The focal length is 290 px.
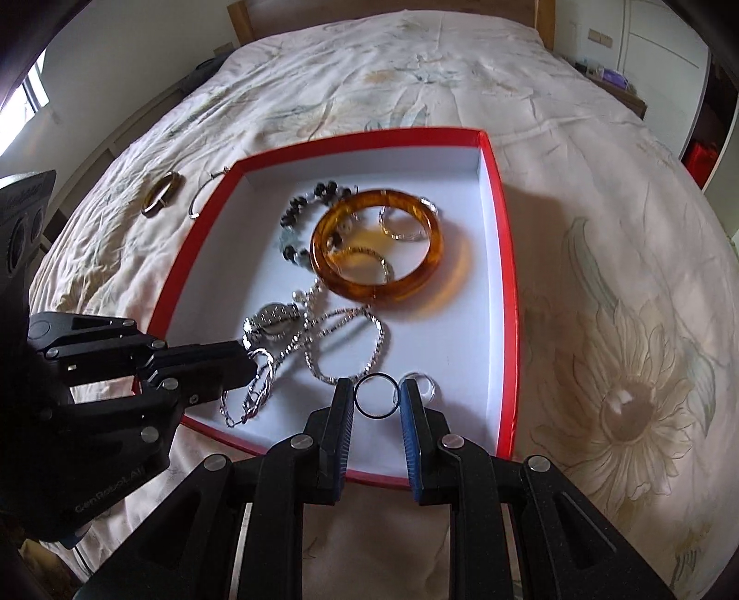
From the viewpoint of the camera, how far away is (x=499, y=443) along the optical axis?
9.4 centimetres

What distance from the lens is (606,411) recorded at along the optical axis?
4.36 inches

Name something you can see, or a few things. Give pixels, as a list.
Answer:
- sparkly silver chain (342, 346)

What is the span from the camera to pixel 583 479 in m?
0.099

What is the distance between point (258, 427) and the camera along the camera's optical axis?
140 millimetres

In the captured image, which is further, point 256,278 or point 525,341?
point 256,278

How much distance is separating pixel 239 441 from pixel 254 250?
13.8 centimetres

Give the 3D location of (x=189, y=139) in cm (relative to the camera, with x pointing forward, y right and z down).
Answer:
(32.3, -30.4, -28.5)

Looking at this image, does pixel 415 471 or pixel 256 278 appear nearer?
pixel 415 471

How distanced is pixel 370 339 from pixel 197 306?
0.134 m

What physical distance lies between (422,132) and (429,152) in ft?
0.053

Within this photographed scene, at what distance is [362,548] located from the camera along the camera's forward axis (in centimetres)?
10.1

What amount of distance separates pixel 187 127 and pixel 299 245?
1.882ft

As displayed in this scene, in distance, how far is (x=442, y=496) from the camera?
6.6 cm

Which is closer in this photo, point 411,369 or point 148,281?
point 411,369

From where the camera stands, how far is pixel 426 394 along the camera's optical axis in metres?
0.134

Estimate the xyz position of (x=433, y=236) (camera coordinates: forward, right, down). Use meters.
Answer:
(0.155, 0.032, -0.044)

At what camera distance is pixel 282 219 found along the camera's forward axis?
19.6cm
